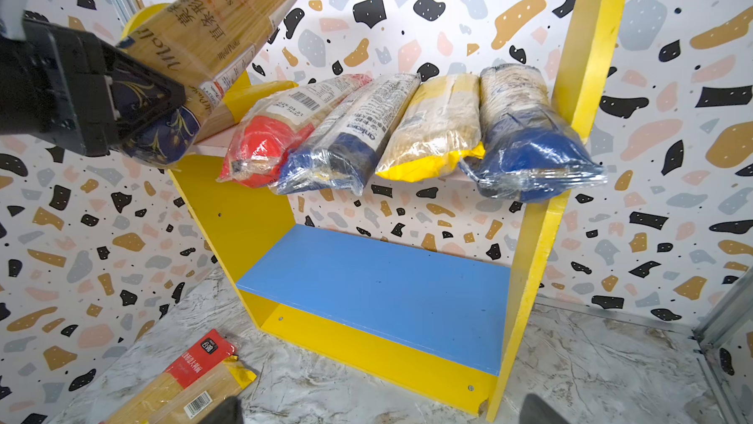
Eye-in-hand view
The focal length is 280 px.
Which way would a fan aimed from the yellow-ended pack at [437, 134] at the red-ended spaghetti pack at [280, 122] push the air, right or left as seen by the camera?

Left

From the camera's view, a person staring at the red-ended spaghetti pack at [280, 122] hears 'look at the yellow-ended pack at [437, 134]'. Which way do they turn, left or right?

Right

